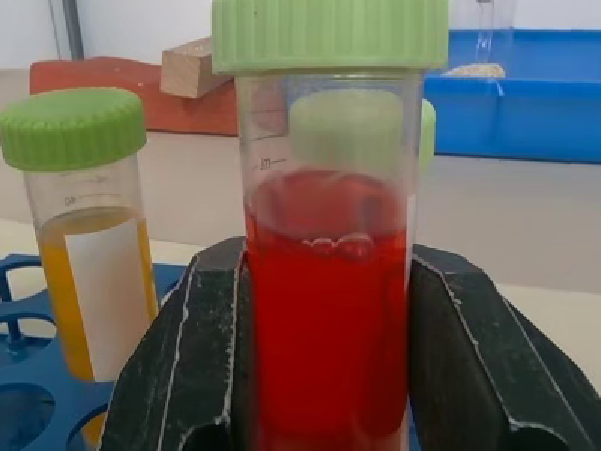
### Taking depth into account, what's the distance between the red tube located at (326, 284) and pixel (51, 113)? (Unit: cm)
Approximately 9.4 cm.

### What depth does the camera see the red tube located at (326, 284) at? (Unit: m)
Approximately 0.077 m.

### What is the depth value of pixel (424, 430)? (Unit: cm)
Approximately 8.3 cm.

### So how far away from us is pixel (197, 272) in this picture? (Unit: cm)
Approximately 8.0 cm.

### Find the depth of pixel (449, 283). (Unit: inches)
Approximately 3.1 in.

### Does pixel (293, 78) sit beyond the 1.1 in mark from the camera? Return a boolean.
True

